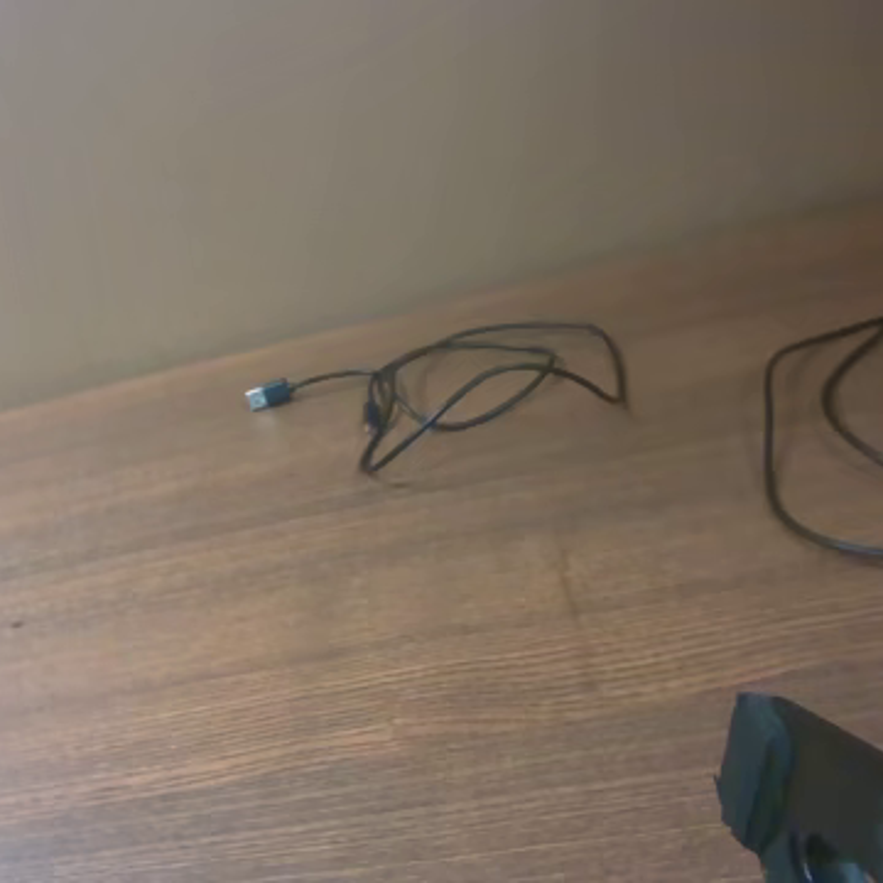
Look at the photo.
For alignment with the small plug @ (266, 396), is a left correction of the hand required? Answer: Yes
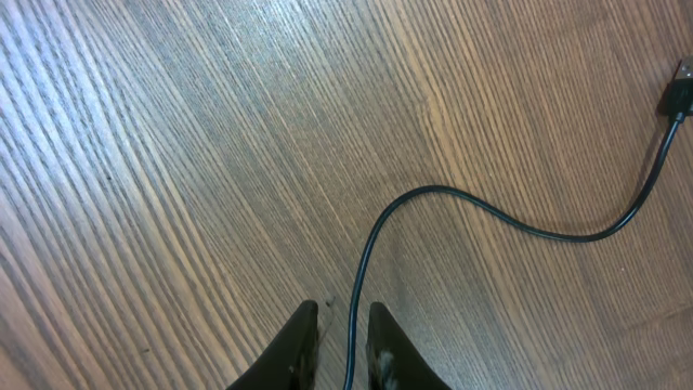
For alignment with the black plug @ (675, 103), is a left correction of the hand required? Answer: No
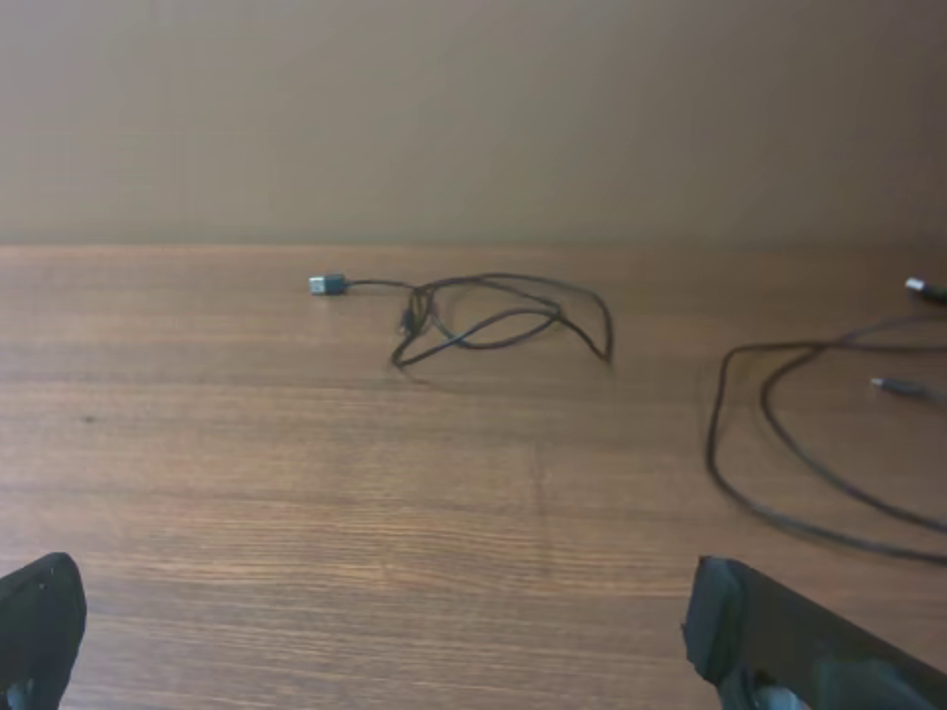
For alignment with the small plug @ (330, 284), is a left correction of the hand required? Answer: Yes
